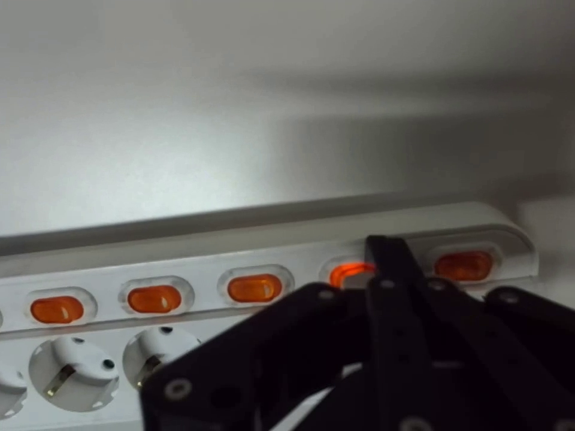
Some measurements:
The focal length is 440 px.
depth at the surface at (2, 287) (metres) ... 0.188
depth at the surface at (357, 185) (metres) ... 0.200
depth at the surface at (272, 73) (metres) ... 0.188
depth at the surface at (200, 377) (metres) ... 0.089
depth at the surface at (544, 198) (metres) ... 0.197
